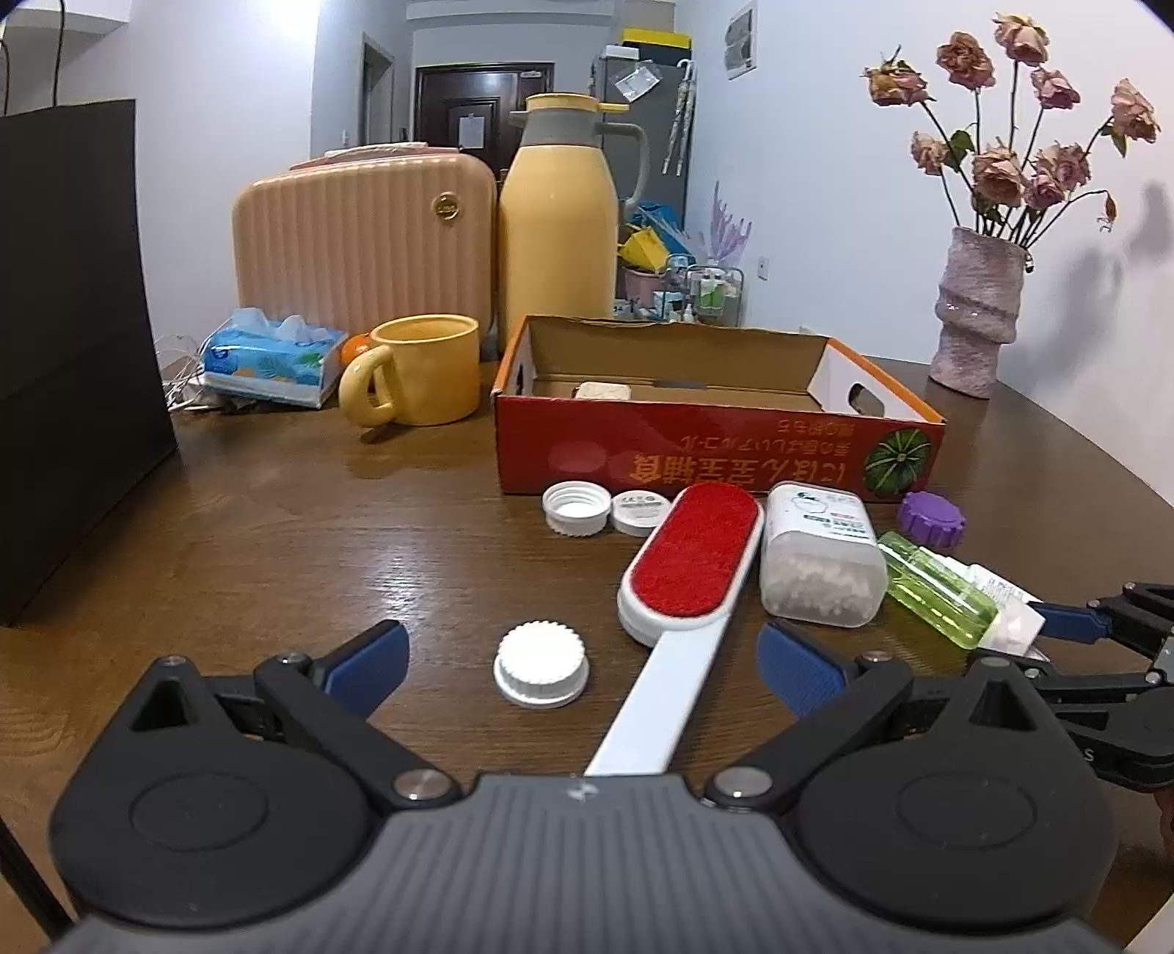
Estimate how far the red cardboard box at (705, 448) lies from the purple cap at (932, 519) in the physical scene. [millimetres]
I get 174 millimetres.
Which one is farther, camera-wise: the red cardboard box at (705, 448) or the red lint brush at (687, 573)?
The red cardboard box, I'd say.
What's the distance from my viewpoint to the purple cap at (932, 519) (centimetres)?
Approximately 32.9 centimetres.
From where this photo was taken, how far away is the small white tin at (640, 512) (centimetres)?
33.8 centimetres, roughly.
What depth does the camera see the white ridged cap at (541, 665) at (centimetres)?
Maybe 22.2 centimetres.
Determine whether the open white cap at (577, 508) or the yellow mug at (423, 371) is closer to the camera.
Closer: the open white cap
